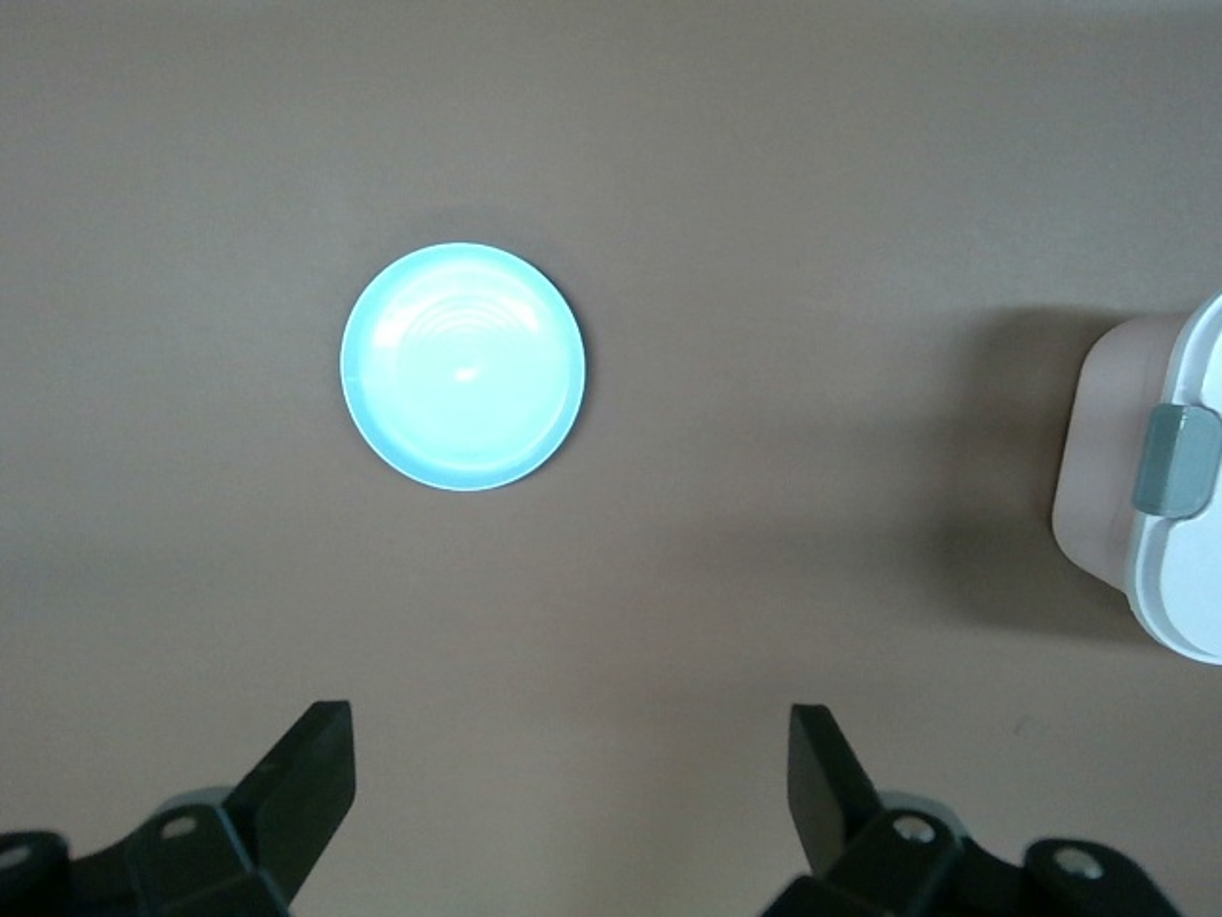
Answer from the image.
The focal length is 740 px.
The real width of the light blue plate is roughly 19 centimeters.
